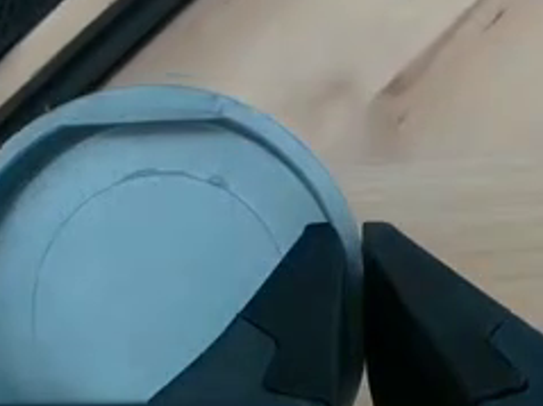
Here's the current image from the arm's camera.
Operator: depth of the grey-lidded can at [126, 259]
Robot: 115 mm.
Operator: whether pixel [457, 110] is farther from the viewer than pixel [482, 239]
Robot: Yes.
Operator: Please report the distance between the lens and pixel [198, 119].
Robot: 111 mm.
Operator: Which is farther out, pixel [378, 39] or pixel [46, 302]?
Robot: Pixel [378, 39].
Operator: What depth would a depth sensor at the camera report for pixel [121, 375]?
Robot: 114 mm.
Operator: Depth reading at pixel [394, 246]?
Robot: 97 mm.
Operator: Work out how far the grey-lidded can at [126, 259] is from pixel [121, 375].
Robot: 17 mm.
